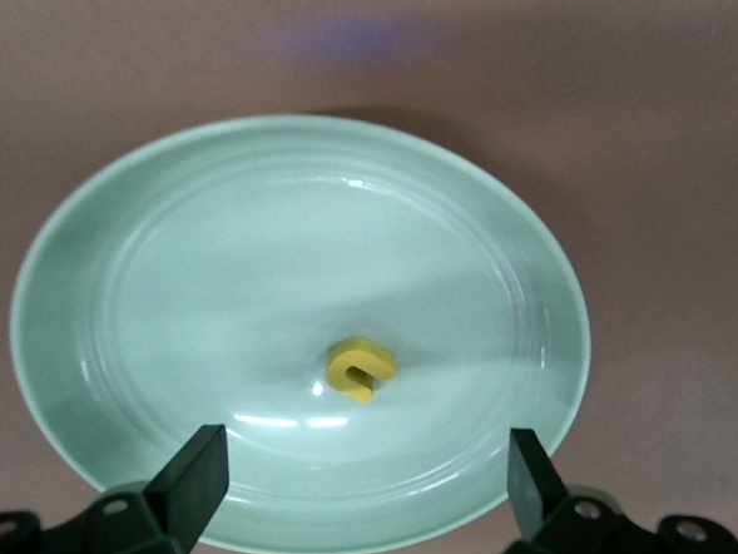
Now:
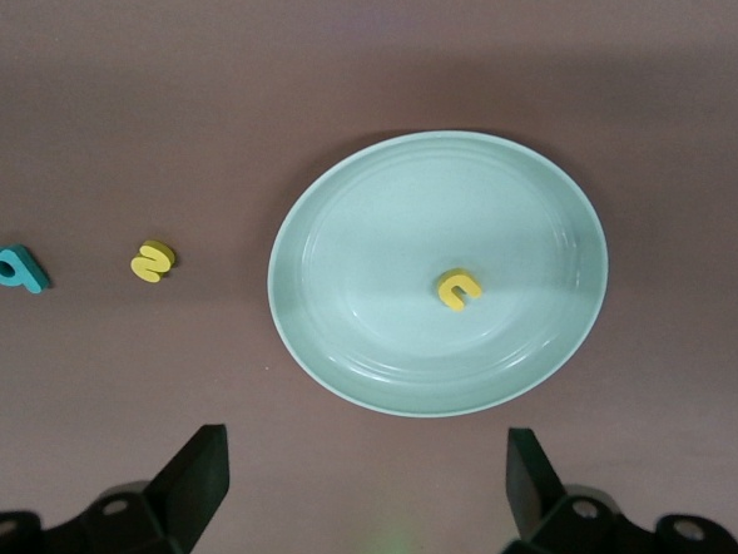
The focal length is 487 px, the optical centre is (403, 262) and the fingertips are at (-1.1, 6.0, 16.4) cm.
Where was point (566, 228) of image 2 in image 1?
[514, 264]
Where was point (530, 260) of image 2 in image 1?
[466, 313]
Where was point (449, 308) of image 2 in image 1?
[348, 399]
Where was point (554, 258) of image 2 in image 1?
[504, 308]
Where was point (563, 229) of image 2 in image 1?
[508, 264]
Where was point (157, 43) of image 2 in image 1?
out of view
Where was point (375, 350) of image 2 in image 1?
[240, 463]
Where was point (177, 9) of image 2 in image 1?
out of view
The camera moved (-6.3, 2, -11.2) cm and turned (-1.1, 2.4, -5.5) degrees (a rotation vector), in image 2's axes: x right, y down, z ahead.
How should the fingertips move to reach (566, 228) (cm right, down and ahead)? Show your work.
In image 1: (514, 264)
Lens distortion: small
Without the rotation = (514, 264) rotated by (1.1, -2.4, 5.5) degrees = (493, 264)
Shift in x = 493 - 566 = -73 px
Pixels from centre = 493 - 403 = 90 px
Depth = (focal length · move right - pixels from centre · move ahead) / shift = (487 · (-6.3) - 90 · (-11.2)) / (-73) = (-3068.1 - (-1008)) / (-73) = -2060.1 / (-73) = 28.2 cm
Right of the camera = (x - centre x) · depth / focal length = (566 - 403) · 28.2 / 487 = 9.4 cm
Down from the camera = (y - centre y) · depth / focal length = (228 - 262) · 28.2 / 487 = -2.0 cm
From the fingertips = (right, down, depth) - fingertips = (9.4, -2.0, 28.2) - (-1.1, 6.0, 16.4) = (10.5, -8.0, 11.8) cm
Between the fingers? no
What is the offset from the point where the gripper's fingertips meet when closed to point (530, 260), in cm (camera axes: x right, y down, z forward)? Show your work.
In image 1: (466, 313)
Lens distortion: small
Without the rotation = (466, 313) rotated by (1.1, -2.4, 5.5) degrees = (441, 308)
Shift in x = 441 - 530 = -89 px
Pixels from centre = 441 - 403 = 38 px
Depth = (focal length · move right - pixels from centre · move ahead) / shift = (487 · (-6.3) - 38 · (-11.2)) / (-89) = (-3068.1 - (-425.6)) / (-89) = -2642.5 / (-89) = 29.7 cm
Right of the camera = (x - centre x) · depth / focal length = (530 - 403) · 29.7 / 487 = 7.7 cm
Down from the camera = (y - centre y) · depth / focal length = (260 - 262) · 29.7 / 487 = -0.1 cm
From the fingertips = (right, down, depth) - fingertips = (7.7, -0.1, 29.7) - (-1.1, 6.0, 16.4) = (8.8, -6.1, 13.3) cm
Between the fingers? no
